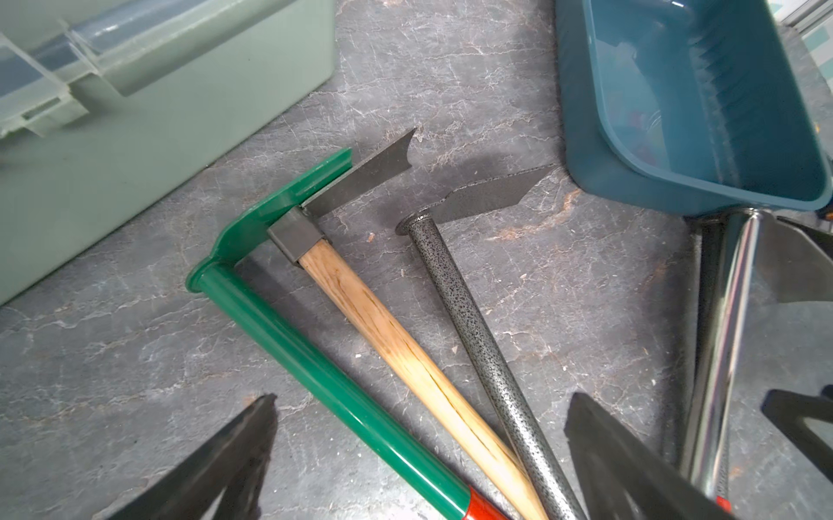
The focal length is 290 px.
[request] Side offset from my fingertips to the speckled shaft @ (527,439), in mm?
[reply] Right 71 mm.
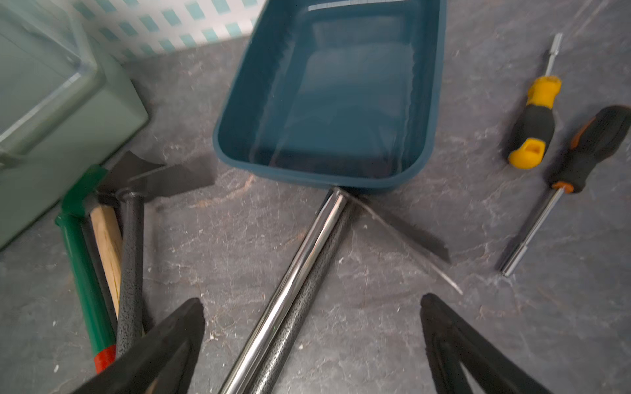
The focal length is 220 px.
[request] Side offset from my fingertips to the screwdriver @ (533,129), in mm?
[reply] Right 228 mm.
